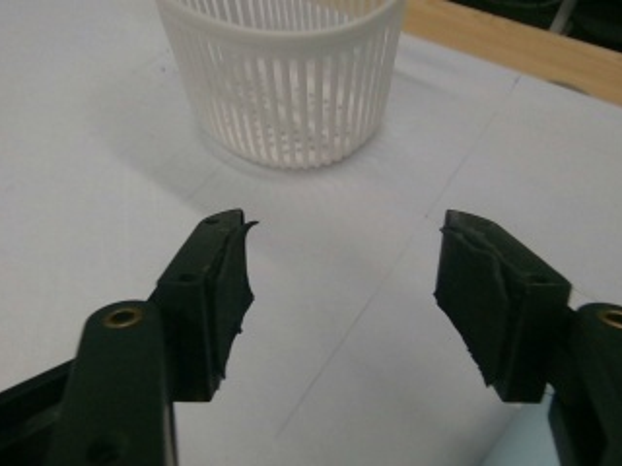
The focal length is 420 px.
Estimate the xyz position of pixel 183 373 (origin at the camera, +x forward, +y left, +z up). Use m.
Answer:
(0.080, 0.024, -0.027)

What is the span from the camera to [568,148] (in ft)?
0.834

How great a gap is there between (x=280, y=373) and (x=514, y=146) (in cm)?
19.2

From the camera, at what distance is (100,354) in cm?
6.4

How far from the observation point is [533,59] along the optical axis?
327 mm

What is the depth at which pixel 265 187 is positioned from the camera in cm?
24.5

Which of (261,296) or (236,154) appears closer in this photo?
(261,296)

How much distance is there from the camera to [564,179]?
24.1 cm

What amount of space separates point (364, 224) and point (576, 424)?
0.546 feet

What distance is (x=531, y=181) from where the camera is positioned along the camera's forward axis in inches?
9.49

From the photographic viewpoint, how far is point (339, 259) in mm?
217

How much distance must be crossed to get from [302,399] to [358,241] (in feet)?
0.275

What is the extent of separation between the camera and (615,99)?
0.297 meters

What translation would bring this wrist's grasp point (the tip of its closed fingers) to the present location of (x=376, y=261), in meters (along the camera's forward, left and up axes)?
(0.103, -0.025, -0.006)

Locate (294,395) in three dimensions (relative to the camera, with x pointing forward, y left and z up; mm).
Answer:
(181, 7, -70)

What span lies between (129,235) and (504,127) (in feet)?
0.768

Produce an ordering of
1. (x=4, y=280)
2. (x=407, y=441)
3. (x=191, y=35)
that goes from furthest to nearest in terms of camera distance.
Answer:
1. (x=4, y=280)
2. (x=191, y=35)
3. (x=407, y=441)

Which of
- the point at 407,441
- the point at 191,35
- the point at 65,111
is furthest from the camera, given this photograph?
the point at 65,111

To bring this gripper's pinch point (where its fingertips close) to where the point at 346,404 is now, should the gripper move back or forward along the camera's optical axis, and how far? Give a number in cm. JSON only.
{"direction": "forward", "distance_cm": 6.6}

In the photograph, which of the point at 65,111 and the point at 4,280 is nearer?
the point at 4,280

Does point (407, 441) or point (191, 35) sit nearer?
point (407, 441)

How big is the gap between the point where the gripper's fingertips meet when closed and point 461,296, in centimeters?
3.1

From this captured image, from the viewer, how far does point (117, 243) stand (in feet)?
0.742

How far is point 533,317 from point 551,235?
0.563 feet

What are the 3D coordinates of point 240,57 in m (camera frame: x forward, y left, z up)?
(0.184, 0.031, 0.077)

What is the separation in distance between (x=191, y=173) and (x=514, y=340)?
213 millimetres

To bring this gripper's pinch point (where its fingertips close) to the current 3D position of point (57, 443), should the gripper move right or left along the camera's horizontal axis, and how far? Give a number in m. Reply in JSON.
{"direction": "left", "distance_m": 0.039}
